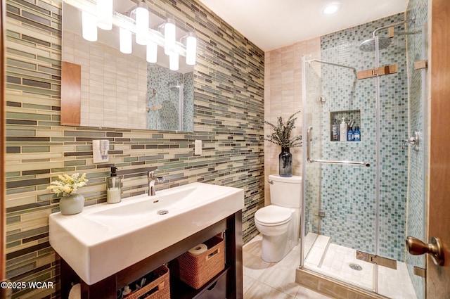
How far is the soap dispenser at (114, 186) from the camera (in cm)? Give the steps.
Opposite edges: (113, 165), (113, 203)
Real size: about 22.3 cm
Apparent size = 203 - 165 = 38 px
Focal length: about 200 px
Distance from the camera = focal length * real size / apparent size = 200 * 22.3 / 38 = 117.4 cm
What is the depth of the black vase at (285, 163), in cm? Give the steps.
Opposite edges: (285, 147), (285, 177)
Real size: about 37.1 cm
Apparent size = 177 - 147 = 30 px
Distance from the camera = focal length * real size / apparent size = 200 * 37.1 / 30 = 247.3 cm
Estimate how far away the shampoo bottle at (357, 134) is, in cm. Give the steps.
Opposite edges: (356, 126), (357, 141)
Real size: about 16.1 cm
Apparent size = sqrt((357 - 356)^2 + (141 - 126)^2) = 15 px
Distance from the camera = focal length * real size / apparent size = 200 * 16.1 / 15 = 214.7 cm
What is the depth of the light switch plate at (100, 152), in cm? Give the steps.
Opposite edges: (100, 139), (100, 163)
Real size: about 13.6 cm
Apparent size = 163 - 139 = 24 px
Distance from the camera = focal length * real size / apparent size = 200 * 13.6 / 24 = 113.3 cm
